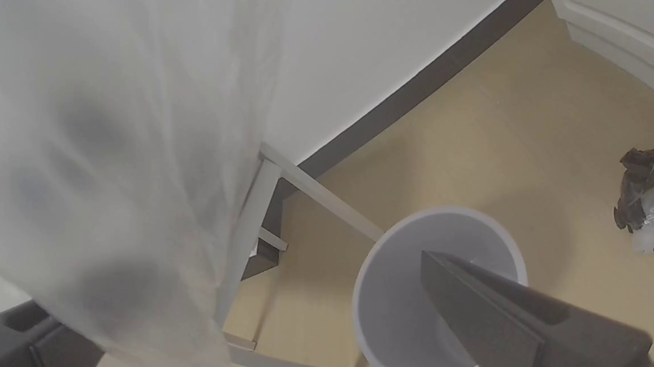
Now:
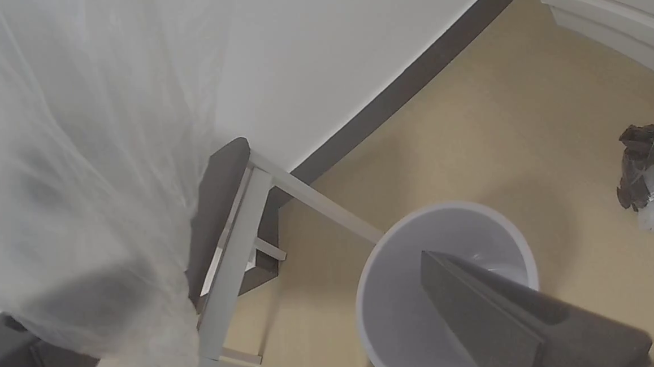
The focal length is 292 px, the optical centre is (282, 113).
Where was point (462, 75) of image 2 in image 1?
[474, 83]
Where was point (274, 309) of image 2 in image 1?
[272, 297]
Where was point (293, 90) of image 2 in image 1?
[306, 85]
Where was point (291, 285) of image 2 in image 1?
[290, 276]
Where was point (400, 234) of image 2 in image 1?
[401, 233]
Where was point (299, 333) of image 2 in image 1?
[294, 323]
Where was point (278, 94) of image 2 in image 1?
[292, 88]
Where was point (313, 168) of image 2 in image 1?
[320, 163]
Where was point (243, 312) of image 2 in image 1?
[242, 298]
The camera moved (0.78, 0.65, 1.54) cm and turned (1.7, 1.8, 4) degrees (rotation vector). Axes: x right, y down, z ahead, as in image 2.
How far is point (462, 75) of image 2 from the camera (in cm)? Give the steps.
In image 1: (474, 83)
Lens distortion: too large to triangulate
Depth by eye ≈ 74.6 cm
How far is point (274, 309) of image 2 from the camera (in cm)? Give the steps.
In image 1: (272, 297)
Lens distortion: too large to triangulate
Depth by eye ≈ 77.2 cm
